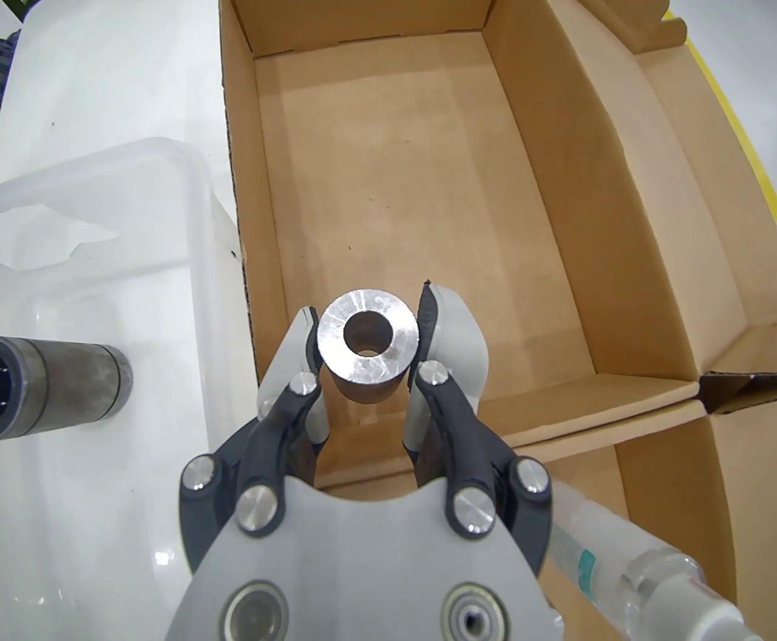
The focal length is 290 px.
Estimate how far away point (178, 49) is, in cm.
24.2
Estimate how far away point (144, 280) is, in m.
0.20
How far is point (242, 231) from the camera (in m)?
0.14
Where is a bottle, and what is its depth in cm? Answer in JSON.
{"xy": [648, 588], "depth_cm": 9.0}
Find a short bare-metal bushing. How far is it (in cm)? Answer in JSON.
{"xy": [362, 373], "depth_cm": 10.3}
